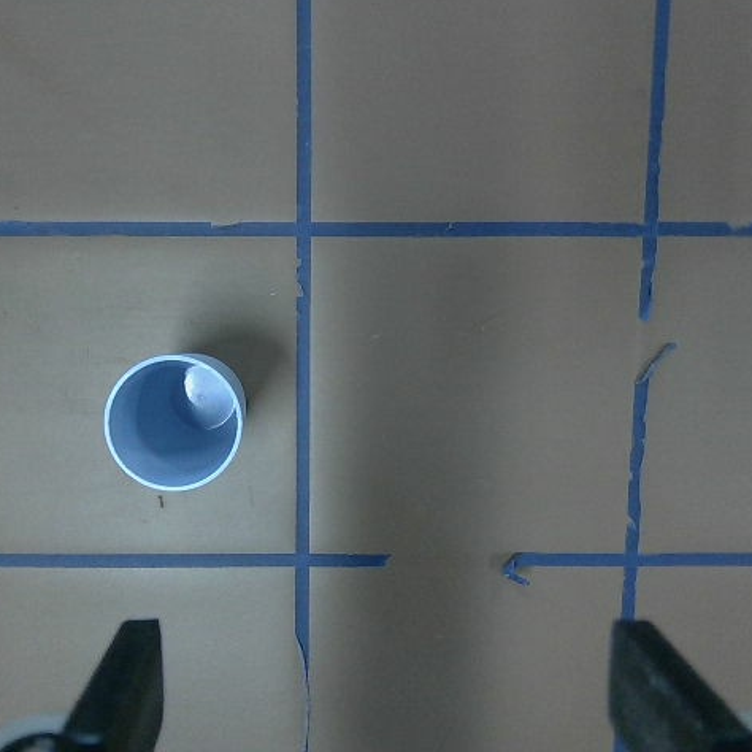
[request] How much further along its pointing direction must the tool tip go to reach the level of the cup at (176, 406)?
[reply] About 0.363 m along the axis.
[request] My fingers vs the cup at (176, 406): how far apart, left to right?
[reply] Best guess: 0.119 m left.
